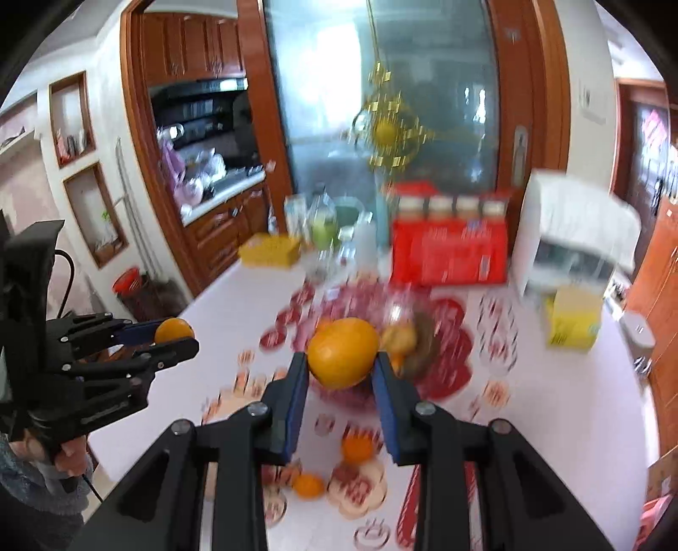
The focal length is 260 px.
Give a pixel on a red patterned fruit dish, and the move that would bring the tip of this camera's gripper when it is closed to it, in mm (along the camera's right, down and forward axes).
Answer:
(339,296), offset (-3, -27, 372)

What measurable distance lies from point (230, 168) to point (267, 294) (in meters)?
1.77

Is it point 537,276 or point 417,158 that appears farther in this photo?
point 417,158

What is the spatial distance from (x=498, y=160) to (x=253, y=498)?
72.2 centimetres

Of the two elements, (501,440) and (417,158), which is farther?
(417,158)

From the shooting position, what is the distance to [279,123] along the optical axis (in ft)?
2.06

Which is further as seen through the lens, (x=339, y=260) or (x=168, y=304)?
(x=168, y=304)

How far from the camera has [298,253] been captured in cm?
74.1

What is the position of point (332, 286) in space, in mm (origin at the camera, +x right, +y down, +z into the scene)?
(-18, -14, 630)

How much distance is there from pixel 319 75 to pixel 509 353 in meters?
0.81

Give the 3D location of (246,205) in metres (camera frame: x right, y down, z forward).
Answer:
(-0.673, -0.625, 1.714)

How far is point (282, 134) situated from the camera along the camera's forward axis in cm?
65.3

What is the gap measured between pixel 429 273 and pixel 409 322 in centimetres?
17.6

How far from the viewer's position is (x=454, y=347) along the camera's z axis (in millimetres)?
444

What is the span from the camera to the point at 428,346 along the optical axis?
382 millimetres

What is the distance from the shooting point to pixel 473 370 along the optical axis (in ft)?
1.31

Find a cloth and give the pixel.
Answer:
[568, 237]

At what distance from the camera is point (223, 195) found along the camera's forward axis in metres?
1.49

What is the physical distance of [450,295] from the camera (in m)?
0.56
